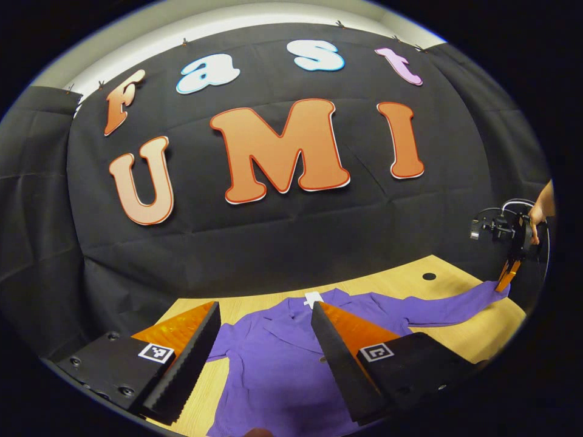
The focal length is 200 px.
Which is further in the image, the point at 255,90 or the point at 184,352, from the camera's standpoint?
the point at 255,90

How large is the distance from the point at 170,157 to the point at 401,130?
0.807m

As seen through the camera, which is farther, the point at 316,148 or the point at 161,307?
the point at 161,307

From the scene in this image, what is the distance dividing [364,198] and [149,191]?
0.747 metres

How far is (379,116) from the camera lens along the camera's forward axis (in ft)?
1.761

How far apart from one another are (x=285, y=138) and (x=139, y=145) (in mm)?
530

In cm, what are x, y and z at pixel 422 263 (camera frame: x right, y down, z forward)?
(58.4, 21.2, 69.2)

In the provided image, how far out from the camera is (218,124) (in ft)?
1.677

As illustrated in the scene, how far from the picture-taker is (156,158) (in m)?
0.516

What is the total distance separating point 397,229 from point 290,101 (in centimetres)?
62.5

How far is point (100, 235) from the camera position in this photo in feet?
1.809

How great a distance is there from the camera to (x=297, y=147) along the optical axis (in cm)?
54.6

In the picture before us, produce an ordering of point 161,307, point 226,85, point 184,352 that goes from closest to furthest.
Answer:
point 184,352 < point 226,85 < point 161,307

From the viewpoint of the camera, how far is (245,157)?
54.6 centimetres

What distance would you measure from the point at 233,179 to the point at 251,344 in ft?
1.854

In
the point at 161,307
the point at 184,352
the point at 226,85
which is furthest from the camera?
the point at 161,307

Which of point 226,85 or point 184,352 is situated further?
point 226,85

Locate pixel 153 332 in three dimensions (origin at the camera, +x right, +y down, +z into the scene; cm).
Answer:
(-7.7, 7.7, 7.3)

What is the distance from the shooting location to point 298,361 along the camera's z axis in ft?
1.151

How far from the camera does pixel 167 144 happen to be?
50.6 cm

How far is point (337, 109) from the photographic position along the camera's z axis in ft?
1.716

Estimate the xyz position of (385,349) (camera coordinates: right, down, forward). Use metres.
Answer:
(0.050, 0.071, 0.066)

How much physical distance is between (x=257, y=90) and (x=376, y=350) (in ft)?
2.333
